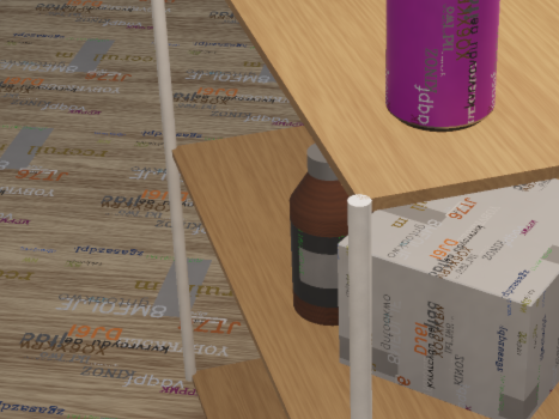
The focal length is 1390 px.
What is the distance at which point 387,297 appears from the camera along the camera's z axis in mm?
841

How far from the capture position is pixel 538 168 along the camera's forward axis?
2.061 feet

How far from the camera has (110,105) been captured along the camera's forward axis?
1750 millimetres

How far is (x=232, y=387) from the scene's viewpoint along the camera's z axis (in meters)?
1.249

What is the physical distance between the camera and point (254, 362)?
1279 millimetres
